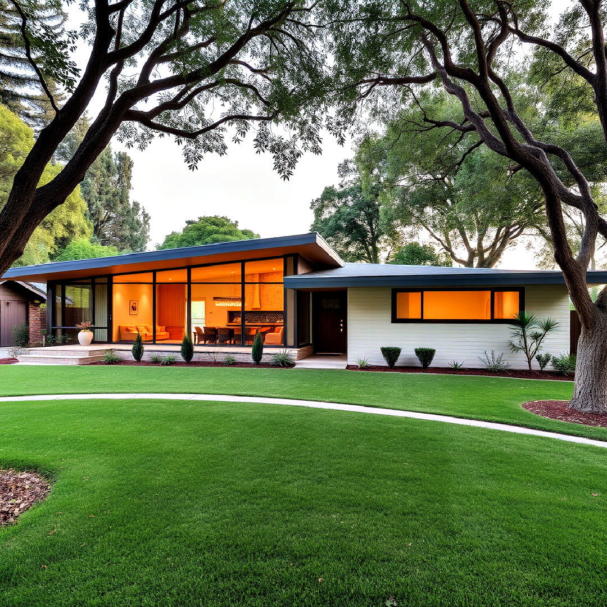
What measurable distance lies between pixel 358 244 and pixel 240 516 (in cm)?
2632

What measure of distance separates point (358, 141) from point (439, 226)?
530 inches

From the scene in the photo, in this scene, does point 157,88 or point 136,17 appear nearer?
point 157,88

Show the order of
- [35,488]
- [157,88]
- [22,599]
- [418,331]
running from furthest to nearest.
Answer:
[418,331], [157,88], [35,488], [22,599]

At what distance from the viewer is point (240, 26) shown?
5.72 m

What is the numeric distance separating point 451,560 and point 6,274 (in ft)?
56.6

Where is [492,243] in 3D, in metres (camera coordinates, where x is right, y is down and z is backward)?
(10.93, -3.46, -20.69)

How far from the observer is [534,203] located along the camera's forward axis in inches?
630

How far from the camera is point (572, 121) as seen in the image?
32.1 ft

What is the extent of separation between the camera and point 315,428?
4930 mm

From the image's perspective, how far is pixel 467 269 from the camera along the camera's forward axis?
1150 cm

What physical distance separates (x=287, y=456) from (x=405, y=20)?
23.8ft

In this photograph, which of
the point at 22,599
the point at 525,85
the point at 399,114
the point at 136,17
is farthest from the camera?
the point at 525,85

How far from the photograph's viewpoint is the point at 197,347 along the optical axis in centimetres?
1252

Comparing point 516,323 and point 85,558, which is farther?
point 516,323

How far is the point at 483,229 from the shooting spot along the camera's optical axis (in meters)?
17.8

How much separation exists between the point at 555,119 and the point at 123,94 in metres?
9.89

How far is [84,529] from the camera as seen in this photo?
2619mm

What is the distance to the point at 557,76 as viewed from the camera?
8.12 m

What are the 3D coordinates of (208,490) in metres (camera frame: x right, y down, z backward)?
(-0.84, 1.66, -3.17)

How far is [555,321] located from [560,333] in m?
0.35

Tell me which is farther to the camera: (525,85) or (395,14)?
(525,85)

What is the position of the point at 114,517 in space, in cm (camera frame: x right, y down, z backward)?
(-145, 164, -275)
